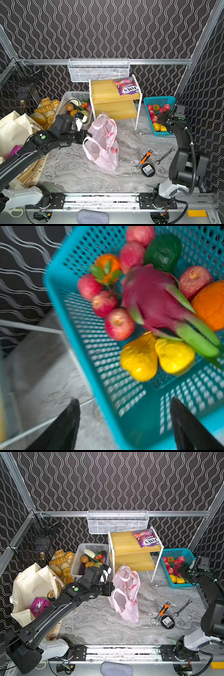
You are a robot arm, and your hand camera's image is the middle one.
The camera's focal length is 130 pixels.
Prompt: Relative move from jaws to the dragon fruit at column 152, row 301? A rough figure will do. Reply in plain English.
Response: Looks like 41mm right, 47mm up and 116mm forward.

